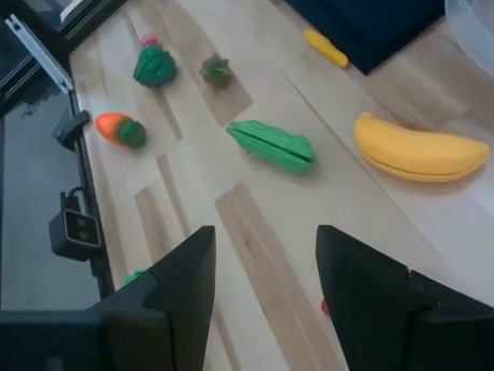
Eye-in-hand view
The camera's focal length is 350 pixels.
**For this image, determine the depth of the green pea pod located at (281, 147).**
308 mm.

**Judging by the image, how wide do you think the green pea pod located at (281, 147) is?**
30 mm.

